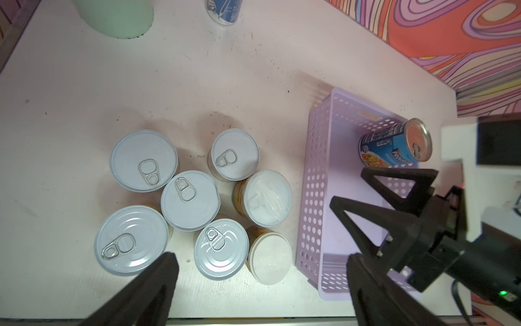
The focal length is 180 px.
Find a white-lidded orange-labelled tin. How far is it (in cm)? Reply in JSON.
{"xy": [270, 257], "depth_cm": 25.9}
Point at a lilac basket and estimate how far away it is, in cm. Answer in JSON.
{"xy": [346, 117], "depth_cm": 41.9}
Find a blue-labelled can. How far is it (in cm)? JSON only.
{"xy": [399, 145], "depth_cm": 36.7}
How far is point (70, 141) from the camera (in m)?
0.254
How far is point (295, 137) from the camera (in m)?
0.393
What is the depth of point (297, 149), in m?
0.390
